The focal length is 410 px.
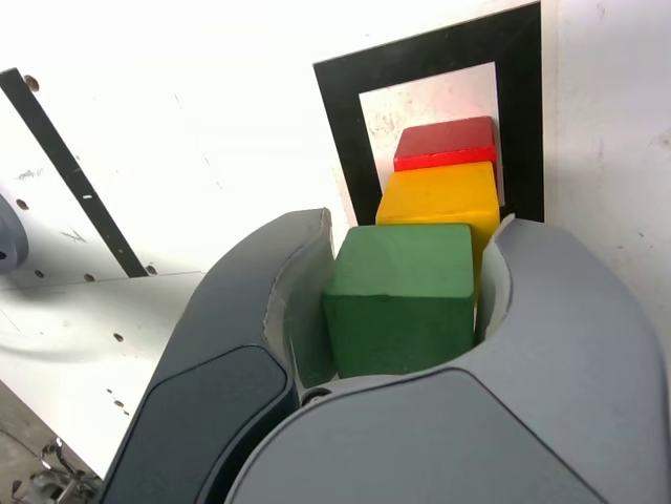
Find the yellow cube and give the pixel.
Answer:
[441,194]

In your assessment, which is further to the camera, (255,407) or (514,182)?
(514,182)

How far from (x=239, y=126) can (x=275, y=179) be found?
3.4cm

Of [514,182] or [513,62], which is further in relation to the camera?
[514,182]

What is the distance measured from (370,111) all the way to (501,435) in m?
0.173

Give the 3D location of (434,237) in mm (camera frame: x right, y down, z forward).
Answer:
(31, -4, 123)

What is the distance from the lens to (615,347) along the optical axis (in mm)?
64

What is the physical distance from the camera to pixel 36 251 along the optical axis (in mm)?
321

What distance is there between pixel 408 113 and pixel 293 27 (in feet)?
0.217

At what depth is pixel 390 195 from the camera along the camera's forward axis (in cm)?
15.2

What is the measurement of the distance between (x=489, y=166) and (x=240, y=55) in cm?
13.0

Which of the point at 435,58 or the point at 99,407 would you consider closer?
the point at 435,58

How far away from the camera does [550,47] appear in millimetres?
167

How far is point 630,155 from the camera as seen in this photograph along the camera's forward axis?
0.183 metres

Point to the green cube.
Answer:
(405,294)

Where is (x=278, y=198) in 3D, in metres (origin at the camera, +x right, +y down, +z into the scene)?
(-0.032, -0.031, 0.241)

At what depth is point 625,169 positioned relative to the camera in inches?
7.37

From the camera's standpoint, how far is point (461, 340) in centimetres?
10.5

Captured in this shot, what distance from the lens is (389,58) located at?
184 millimetres
